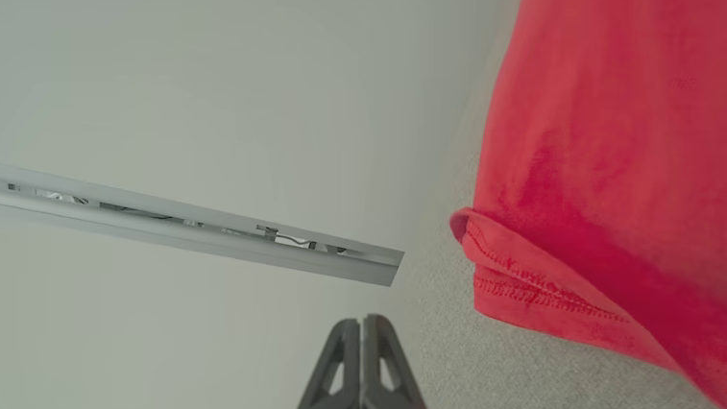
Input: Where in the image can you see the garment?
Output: <638, 144>
